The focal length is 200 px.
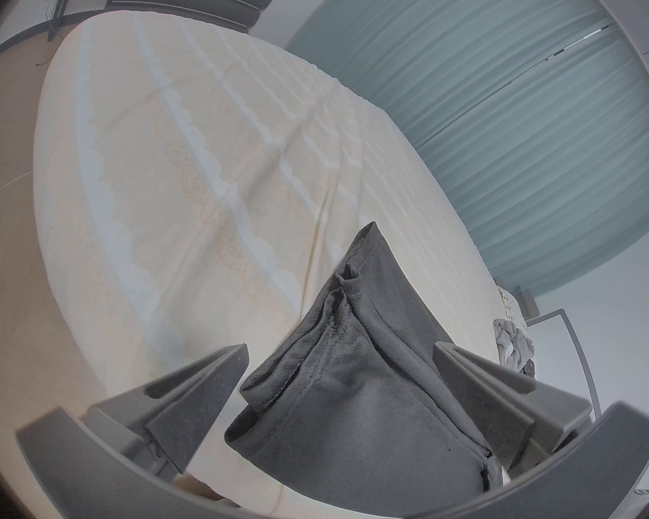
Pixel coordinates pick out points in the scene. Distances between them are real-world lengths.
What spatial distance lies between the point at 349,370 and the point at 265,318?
0.212ft

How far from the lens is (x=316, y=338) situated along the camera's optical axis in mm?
129

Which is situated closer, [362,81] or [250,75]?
[250,75]

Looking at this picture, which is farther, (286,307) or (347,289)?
(347,289)

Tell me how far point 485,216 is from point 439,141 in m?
0.688

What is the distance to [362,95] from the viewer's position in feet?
4.328

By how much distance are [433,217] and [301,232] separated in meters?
0.483

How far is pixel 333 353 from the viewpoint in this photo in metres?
0.126

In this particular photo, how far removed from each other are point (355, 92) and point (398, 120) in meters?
0.443

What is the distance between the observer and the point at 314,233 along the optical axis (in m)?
0.177

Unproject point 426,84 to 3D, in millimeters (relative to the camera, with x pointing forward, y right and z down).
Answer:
(1056, 730, -1286)

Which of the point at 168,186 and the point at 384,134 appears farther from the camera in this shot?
the point at 384,134

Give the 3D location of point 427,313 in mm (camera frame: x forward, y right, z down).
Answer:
(213, 118, 64)

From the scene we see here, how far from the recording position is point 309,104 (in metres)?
0.279

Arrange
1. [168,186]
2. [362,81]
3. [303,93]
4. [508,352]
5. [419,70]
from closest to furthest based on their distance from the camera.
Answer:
[168,186] → [303,93] → [508,352] → [419,70] → [362,81]

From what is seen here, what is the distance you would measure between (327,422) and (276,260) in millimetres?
107

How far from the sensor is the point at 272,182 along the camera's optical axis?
16.5cm

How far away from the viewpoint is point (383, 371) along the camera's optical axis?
13.8cm

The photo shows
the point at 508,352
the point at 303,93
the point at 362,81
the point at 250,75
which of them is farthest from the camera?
the point at 362,81

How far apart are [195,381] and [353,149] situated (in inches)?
13.66

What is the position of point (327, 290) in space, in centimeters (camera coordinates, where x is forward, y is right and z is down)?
(15.6, 0.2, 2.4)

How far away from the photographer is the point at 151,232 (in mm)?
88

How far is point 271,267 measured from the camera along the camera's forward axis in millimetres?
137
